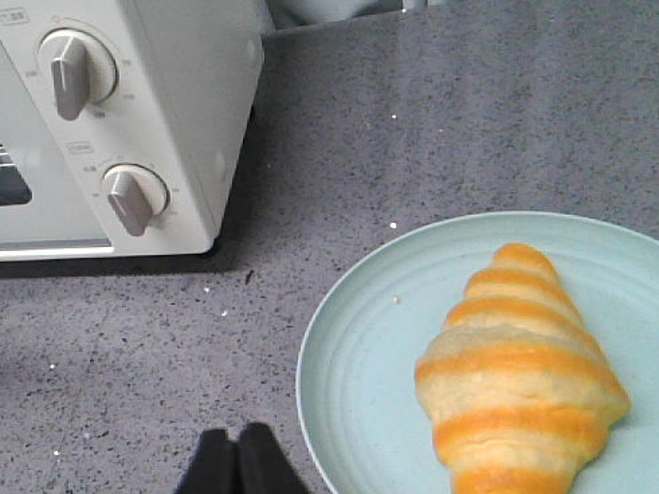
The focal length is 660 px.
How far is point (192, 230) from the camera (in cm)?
37.4
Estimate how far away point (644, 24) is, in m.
0.477
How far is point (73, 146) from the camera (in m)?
0.338
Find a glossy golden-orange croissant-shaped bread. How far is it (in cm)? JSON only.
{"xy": [521, 392], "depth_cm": 26.5}
